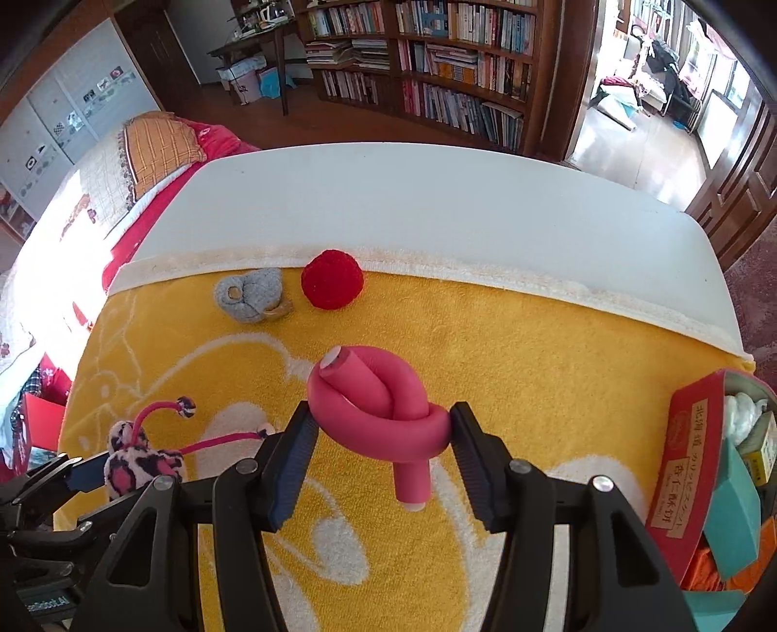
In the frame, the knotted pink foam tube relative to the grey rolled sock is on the right.
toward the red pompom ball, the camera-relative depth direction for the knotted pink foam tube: farther
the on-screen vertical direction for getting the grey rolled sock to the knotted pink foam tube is down
